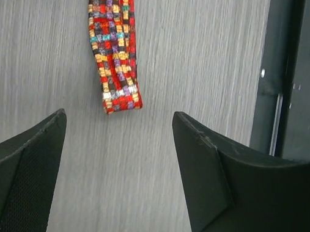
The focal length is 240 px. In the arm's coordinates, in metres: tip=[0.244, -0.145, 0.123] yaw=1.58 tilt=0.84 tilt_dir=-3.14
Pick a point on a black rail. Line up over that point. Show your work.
Black rail: at (292, 61)
Spot straight below the gripper: (122, 104)
Gap right in the picture ≈ 0.191 m
Gap up in the picture ≈ 0.042 m
Picture right, in the arm's axes = (cos(yaw), sin(yaw)) = (cos(1.58), sin(1.58)) = (-0.009, 1.000)
Picture up, in the arm's axes = (-sin(yaw), cos(yaw)) = (-1.000, -0.009)
Move = gap right × picture right + gap up × picture up = 0.191 × (-0.009, 1.000) + 0.042 × (-1.000, -0.009) = (-0.044, 0.191) m
New position = tip + move = (0.244, -0.145) + (-0.044, 0.191) = (0.200, 0.046) m
Length of the move = √((-0.044)² + 0.191²) = 0.196 m
Already lined up (within 0.02 m)? 0.196 ≥ 0.02, so no
